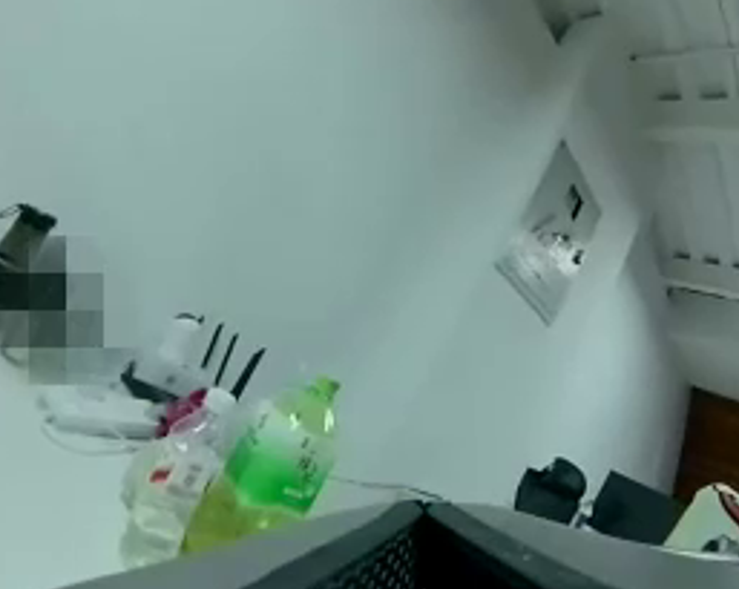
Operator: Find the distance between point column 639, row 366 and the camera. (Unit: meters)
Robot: ~2.98 m
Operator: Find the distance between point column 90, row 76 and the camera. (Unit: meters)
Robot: ~0.85 m
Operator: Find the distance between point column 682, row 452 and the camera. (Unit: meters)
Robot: ~4.30 m
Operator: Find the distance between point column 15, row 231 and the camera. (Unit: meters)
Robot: ~0.73 m
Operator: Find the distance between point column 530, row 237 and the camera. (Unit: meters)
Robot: ~1.47 m
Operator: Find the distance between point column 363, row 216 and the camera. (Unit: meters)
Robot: ~1.32 m
